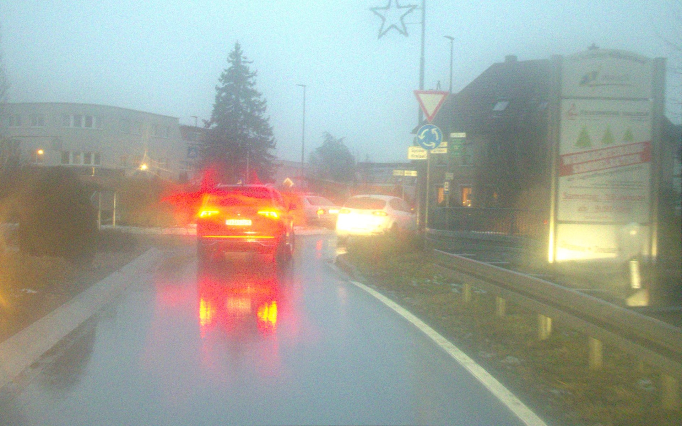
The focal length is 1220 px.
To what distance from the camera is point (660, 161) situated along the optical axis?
12725mm

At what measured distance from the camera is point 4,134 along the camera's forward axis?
1231cm

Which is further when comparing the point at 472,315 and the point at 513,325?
the point at 472,315

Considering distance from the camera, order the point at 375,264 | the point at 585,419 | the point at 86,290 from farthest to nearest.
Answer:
1. the point at 375,264
2. the point at 86,290
3. the point at 585,419

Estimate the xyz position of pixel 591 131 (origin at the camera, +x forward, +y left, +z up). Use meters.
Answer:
(12.76, -2.65, 0.80)

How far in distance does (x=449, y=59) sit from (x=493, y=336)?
1559 cm

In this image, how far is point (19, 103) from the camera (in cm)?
1146

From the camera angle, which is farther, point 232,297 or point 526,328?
point 232,297

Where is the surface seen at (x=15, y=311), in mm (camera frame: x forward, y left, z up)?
(12575, 3338, -1058)

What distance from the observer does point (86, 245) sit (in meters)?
19.5

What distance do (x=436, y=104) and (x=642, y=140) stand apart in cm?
1505

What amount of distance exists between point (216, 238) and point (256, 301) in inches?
58.7

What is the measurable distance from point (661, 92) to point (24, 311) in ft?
23.0

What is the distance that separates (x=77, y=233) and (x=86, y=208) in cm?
41

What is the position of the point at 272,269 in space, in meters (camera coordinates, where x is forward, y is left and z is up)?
(24.36, 1.33, -1.21)

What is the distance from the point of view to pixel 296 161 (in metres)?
77.1

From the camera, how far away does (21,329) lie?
11979 mm

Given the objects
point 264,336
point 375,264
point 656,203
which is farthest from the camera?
point 264,336

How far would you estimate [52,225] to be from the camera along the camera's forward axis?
1935 centimetres

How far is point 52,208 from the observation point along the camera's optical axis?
19.4 m

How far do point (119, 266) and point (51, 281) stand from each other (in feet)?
15.1

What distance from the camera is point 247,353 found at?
24.3 metres

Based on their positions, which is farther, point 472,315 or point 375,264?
point 375,264
